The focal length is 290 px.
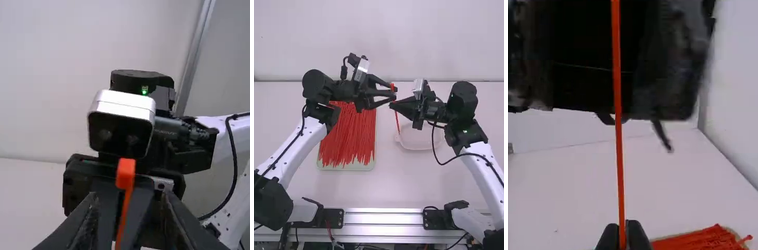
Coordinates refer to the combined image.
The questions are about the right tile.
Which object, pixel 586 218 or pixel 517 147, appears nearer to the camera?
pixel 586 218

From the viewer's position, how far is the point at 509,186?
2.379 ft

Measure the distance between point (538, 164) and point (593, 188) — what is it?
20.5 cm

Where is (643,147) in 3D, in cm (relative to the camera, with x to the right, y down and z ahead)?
(3.1, 6.9, 89.8)

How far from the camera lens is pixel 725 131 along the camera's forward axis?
878mm

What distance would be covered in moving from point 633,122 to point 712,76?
0.289 m

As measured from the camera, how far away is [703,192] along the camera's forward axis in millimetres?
707

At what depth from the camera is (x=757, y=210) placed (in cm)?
65.2

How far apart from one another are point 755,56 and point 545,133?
61.8 cm

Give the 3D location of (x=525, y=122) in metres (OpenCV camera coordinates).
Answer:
(-0.319, -0.008, 0.838)

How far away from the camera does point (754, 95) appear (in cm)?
72.7

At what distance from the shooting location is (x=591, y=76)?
0.411 feet

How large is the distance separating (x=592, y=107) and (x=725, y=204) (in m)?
0.619

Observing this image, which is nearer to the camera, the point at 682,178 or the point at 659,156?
the point at 682,178

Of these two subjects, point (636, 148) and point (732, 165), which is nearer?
point (732, 165)

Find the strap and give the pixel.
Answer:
(617, 100)

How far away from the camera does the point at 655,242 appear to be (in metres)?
0.563

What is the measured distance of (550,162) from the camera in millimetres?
824
